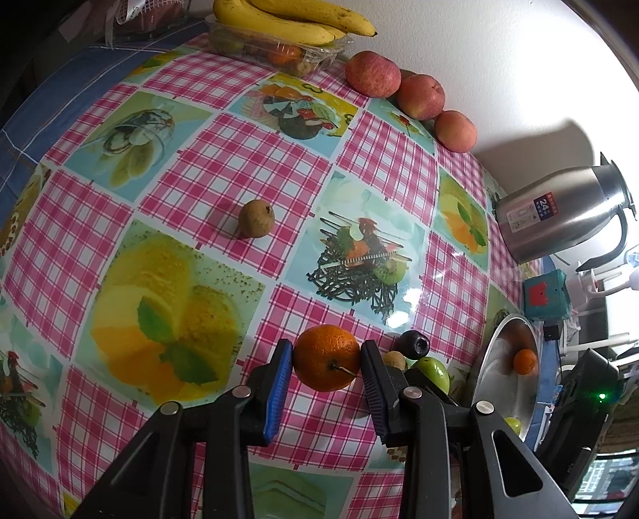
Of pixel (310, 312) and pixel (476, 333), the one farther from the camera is pixel (476, 333).
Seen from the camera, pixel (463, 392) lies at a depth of 0.22 m.
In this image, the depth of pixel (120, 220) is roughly 0.13 m.
